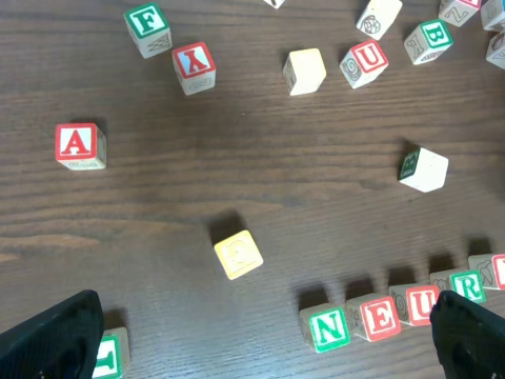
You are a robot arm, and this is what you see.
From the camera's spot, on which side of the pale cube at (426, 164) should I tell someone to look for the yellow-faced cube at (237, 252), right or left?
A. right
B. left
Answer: B.
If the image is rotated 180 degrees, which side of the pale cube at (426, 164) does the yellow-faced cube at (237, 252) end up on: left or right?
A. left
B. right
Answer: B.
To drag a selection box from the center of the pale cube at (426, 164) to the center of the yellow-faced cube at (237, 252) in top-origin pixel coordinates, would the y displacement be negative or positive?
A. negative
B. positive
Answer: B.
